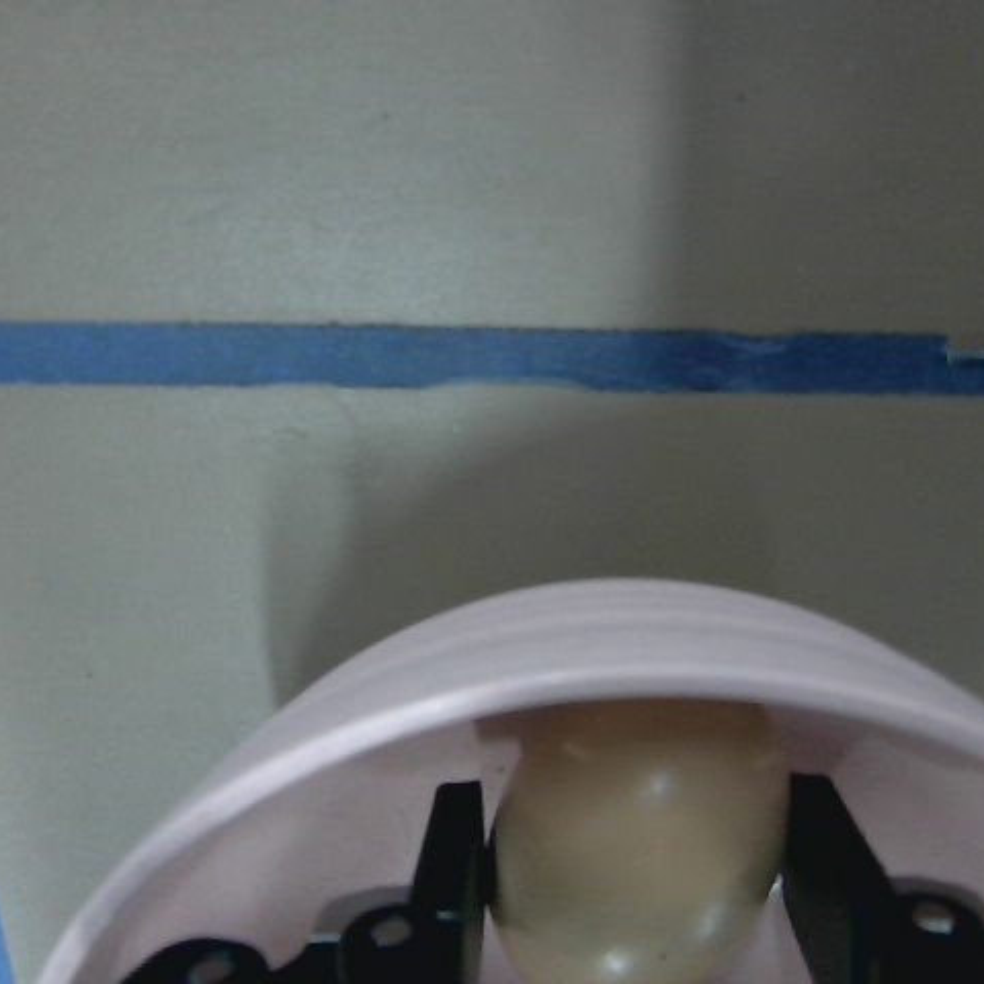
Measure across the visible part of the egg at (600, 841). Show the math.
Physical span ≈ 4.2 cm
Edges: (495, 841), (782, 841)
Span in pixels = 782 - 495 = 287 px
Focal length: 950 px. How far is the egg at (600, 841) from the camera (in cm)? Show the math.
Depth = focal length × physical span / span in pixels = 950 × 4.2 / 287 = 13.9 cm
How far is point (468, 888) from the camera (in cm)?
12.8
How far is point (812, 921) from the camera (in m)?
0.14
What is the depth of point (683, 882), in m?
0.13
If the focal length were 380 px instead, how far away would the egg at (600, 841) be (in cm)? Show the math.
Depth = focal length × physical span / span in pixels = 380 × 4.2 / 287 = 5.6 cm
